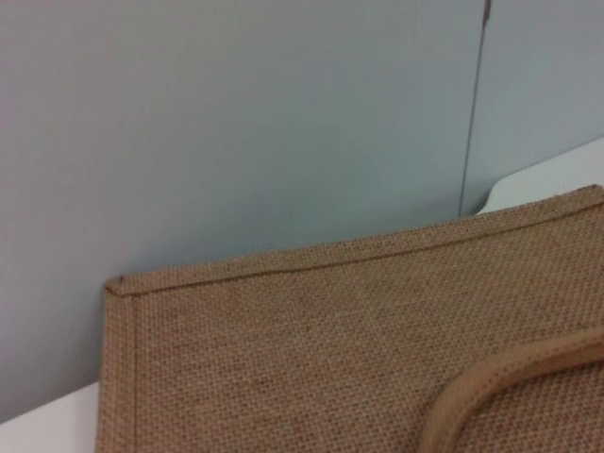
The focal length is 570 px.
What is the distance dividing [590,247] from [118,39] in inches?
9.72

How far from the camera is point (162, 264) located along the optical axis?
287mm

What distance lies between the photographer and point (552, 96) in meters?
0.391

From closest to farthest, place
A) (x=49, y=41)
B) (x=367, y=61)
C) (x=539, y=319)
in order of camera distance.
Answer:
(x=49, y=41)
(x=539, y=319)
(x=367, y=61)

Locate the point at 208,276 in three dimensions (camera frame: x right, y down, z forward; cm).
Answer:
(-4.2, 2.2, 27.5)

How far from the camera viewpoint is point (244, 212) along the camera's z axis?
301 mm

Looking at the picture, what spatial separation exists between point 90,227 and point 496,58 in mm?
254

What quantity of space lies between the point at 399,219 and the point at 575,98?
0.525 ft

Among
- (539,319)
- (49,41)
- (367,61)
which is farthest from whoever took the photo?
(367,61)

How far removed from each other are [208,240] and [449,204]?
0.562 ft

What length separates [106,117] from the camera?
0.246 metres

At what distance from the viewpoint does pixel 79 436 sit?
0.247m

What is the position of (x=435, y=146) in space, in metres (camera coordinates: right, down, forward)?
(0.086, -0.051, 0.353)

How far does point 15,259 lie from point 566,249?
26.3 cm

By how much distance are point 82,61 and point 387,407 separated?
180 millimetres

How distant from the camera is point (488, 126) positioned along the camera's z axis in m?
0.371

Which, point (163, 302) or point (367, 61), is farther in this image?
point (367, 61)

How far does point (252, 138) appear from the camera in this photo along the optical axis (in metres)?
0.286

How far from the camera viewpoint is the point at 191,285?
27.2 centimetres

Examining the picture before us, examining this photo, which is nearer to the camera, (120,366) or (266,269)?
(120,366)

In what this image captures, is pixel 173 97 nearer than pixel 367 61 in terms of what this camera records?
Yes

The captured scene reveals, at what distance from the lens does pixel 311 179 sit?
315mm

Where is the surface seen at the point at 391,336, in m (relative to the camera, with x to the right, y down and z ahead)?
(0.041, 0.046, 0.249)
